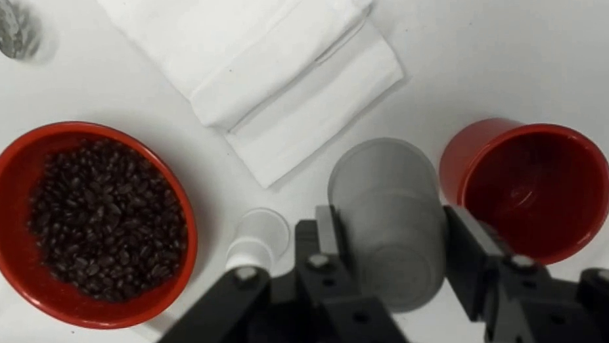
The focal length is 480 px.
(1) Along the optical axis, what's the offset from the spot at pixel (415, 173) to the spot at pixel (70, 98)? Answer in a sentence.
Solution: The front-to-back separation from the spot at pixel (415, 173) back to the spot at pixel (70, 98) is 21 cm.
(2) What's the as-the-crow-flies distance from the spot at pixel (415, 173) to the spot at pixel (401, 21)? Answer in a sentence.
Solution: The actual distance between the spot at pixel (415, 173) and the spot at pixel (401, 21) is close to 21 cm.
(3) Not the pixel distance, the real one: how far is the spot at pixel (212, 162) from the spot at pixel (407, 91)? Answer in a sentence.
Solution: The spot at pixel (212, 162) and the spot at pixel (407, 91) sit about 16 cm from each other.
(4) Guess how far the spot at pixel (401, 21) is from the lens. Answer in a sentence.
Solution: The depth of the spot at pixel (401, 21) is 35 cm.
